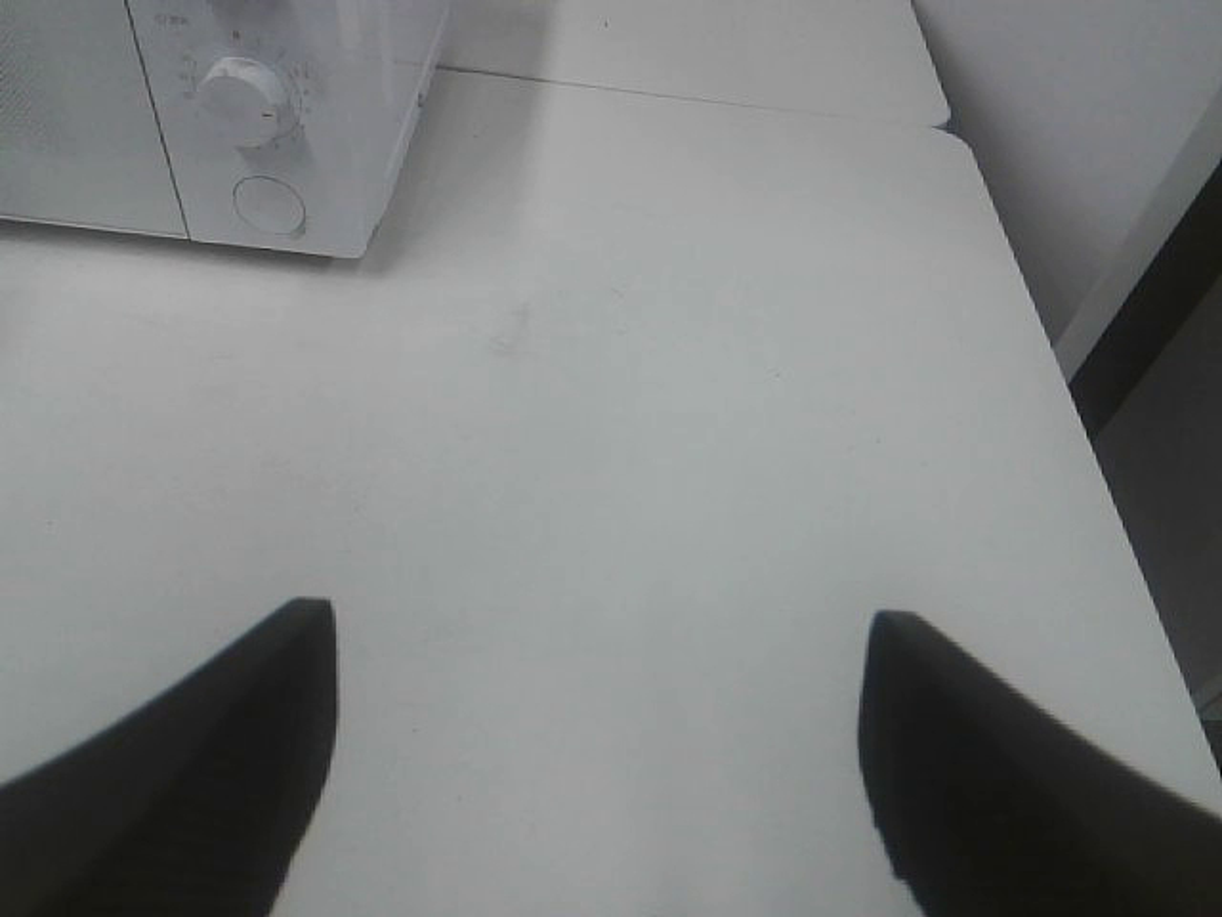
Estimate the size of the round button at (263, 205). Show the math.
True size ≈ 3.4 cm
Opposite edges: (235, 205), (302, 205)
Size in pixels = 302 - 235 = 67 px
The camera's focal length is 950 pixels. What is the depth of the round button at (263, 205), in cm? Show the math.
Depth = focal length · true size / size in pixels = 950 · 3.4 / 67 = 48.2 cm
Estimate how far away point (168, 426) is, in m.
0.45
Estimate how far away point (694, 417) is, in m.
0.48
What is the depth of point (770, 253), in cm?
57.8
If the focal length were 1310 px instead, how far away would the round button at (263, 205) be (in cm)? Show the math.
Depth = focal length · true size / size in pixels = 1310 · 3.4 / 67 = 66.5 cm
